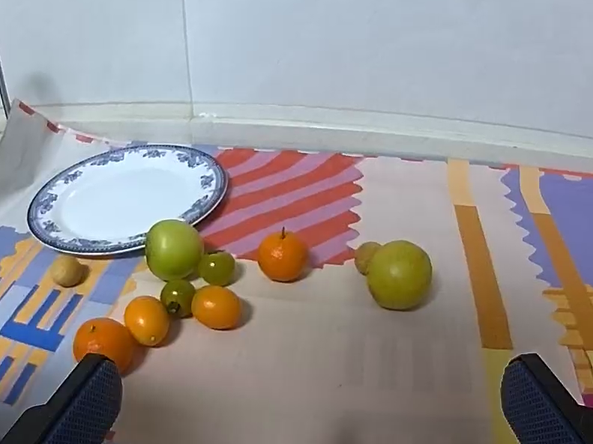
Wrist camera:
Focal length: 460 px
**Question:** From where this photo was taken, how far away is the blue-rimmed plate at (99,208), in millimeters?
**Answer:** 449 millimeters

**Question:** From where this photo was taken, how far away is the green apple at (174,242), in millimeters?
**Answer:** 343 millimeters

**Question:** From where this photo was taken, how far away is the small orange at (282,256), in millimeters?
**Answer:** 352 millimeters

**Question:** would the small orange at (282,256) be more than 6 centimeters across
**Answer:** No

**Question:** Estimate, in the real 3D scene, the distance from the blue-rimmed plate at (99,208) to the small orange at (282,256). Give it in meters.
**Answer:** 0.226 meters

